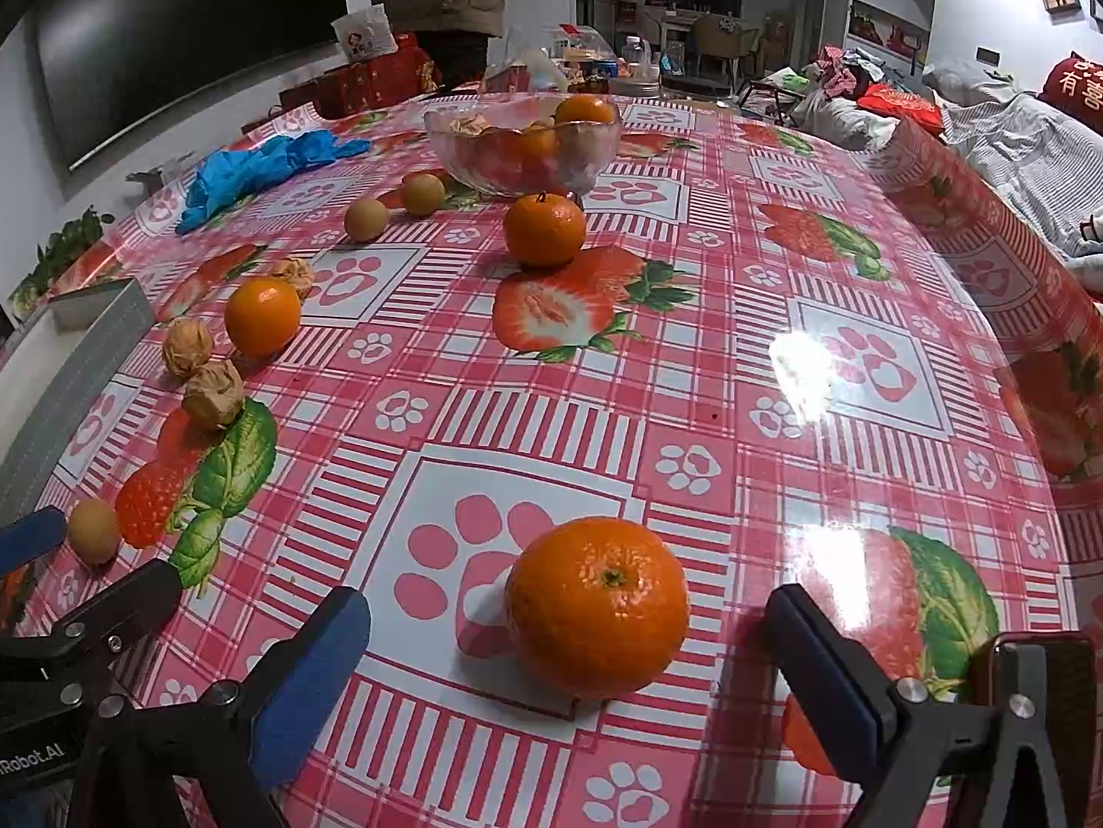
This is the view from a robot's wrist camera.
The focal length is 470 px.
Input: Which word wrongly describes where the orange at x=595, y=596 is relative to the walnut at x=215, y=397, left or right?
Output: left
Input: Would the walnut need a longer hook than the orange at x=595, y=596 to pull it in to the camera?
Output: yes
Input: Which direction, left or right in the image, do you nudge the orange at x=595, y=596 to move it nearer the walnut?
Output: left
